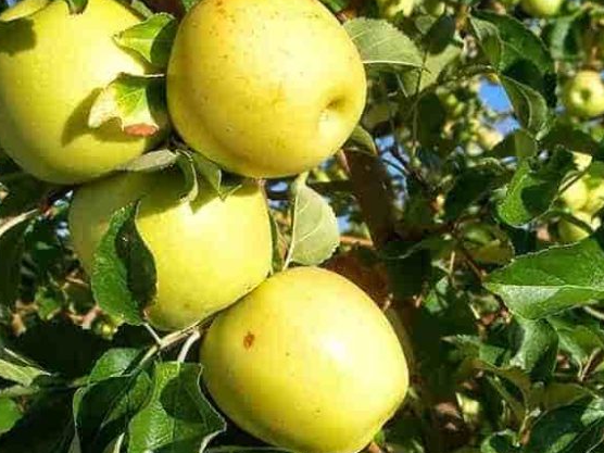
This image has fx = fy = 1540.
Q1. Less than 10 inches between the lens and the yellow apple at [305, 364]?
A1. No.

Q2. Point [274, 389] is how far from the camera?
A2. The photo places point [274, 389] at a depth of 22.8 inches.

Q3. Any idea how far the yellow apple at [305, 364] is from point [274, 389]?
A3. The 3D distance between the yellow apple at [305, 364] and point [274, 389] comes to 0.6 inches.

